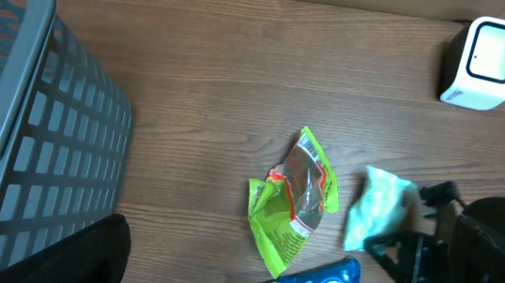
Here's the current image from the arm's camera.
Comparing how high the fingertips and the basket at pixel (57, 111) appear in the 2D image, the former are lower.
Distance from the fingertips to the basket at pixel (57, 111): 270 millimeters.
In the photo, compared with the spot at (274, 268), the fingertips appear higher.
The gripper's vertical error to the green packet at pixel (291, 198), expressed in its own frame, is 196 millimeters down.
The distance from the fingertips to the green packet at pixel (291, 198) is 320 millimeters.
